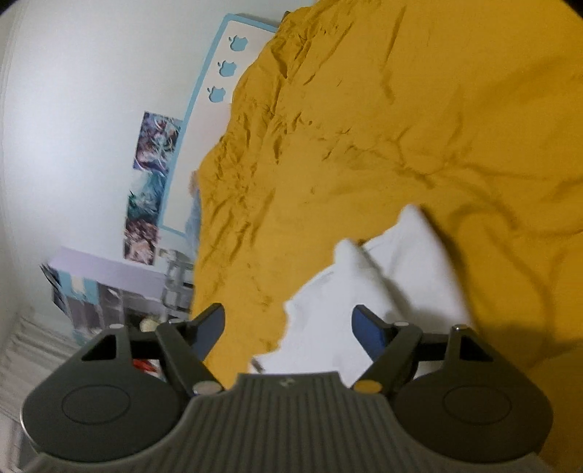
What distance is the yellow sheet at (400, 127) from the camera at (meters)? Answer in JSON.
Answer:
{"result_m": 0.230}
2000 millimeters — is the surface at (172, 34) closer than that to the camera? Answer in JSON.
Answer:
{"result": true}
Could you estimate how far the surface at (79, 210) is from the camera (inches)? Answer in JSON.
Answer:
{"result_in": 66.7}
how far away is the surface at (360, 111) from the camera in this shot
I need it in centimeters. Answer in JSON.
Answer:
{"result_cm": 31.3}
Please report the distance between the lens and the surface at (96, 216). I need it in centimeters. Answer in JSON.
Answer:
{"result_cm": 175.4}
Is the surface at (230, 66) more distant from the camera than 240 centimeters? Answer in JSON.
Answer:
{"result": false}
